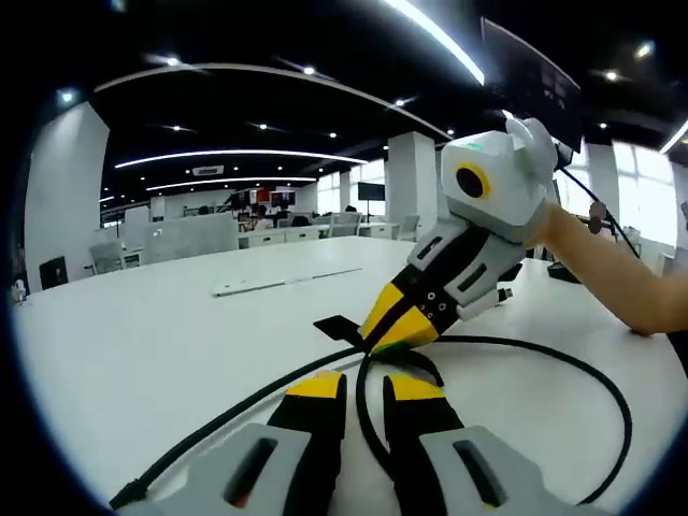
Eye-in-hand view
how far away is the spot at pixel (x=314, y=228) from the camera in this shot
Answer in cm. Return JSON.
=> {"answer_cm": 265.2}
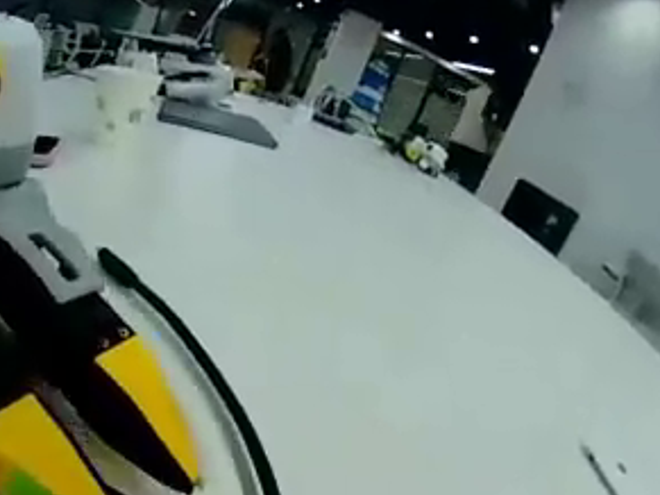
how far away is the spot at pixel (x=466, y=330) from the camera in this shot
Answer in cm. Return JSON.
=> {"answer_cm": 37.2}
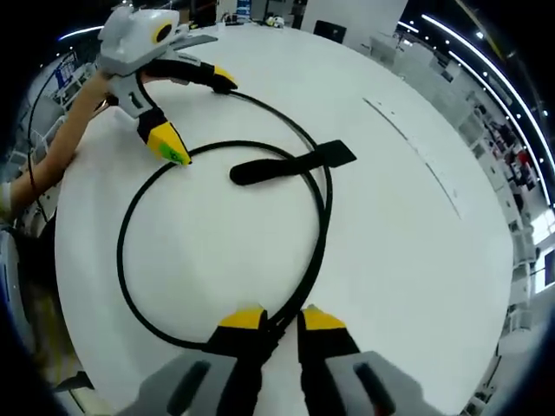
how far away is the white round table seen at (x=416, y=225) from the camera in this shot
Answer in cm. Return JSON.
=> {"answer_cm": 17.5}
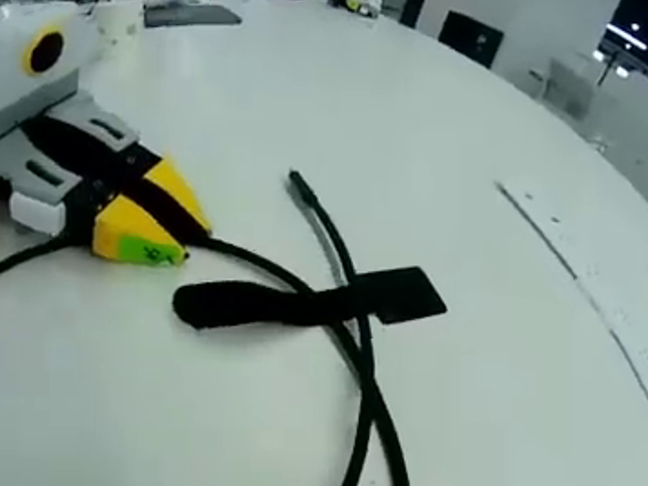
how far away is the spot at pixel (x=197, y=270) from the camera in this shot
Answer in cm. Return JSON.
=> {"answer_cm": 18.9}
